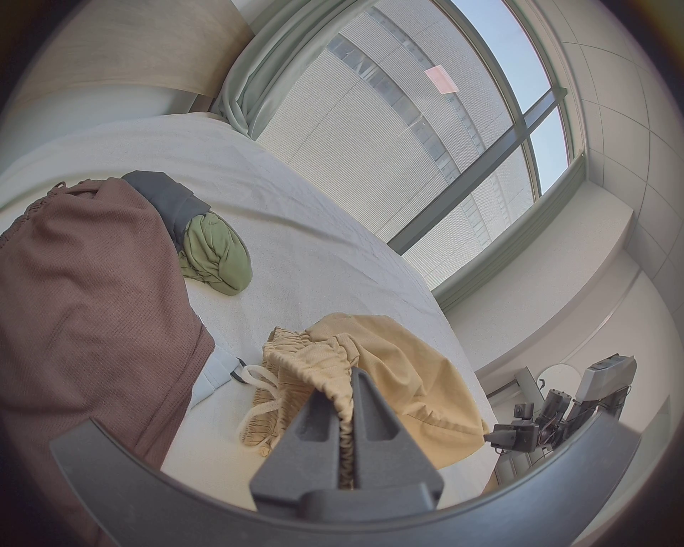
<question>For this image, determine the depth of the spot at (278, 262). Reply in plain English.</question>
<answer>The depth of the spot at (278, 262) is 35.4cm.</answer>
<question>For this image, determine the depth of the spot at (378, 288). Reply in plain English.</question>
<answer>The depth of the spot at (378, 288) is 63.1cm.</answer>
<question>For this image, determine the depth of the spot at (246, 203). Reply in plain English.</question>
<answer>The depth of the spot at (246, 203) is 39.4cm.</answer>
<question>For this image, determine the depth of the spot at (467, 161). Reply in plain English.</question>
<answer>The depth of the spot at (467, 161) is 117.5cm.</answer>
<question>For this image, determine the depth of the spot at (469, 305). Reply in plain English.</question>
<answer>The depth of the spot at (469, 305) is 181.3cm.</answer>
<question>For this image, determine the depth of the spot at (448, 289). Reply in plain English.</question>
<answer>The depth of the spot at (448, 289) is 173.8cm.</answer>
